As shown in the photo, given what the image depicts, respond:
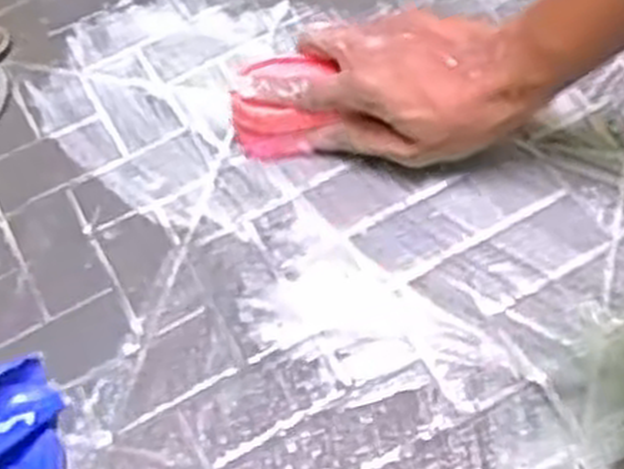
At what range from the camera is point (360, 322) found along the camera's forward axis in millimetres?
562

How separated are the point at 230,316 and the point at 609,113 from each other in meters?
0.268

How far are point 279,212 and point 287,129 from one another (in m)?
0.051

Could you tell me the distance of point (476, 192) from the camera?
60.1cm

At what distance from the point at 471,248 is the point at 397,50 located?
0.122 metres

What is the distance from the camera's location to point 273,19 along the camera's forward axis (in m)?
0.697

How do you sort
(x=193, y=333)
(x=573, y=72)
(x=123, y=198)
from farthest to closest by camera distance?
1. (x=123, y=198)
2. (x=193, y=333)
3. (x=573, y=72)

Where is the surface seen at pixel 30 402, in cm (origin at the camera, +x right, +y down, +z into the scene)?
(-5.2, 3.1, 18.4)

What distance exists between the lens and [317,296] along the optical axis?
573 millimetres

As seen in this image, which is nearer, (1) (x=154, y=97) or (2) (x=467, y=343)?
(2) (x=467, y=343)

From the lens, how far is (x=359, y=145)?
1.976ft

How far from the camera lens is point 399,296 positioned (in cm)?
56.8

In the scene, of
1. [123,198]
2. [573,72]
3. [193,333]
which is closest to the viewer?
[573,72]

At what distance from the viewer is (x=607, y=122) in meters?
0.618

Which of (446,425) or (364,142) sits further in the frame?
(364,142)

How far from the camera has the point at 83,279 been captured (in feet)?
1.969

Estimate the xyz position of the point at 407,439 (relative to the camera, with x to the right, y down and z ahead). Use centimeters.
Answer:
(5.0, 10.7, 51.8)

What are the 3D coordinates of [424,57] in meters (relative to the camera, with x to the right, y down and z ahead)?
(0.063, -0.099, 0.559)

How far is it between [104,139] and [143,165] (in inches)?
1.40

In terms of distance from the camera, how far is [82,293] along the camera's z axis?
0.596m

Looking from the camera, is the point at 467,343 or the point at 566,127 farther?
the point at 566,127

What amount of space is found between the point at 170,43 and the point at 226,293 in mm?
210

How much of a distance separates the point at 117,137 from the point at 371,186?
0.569 feet
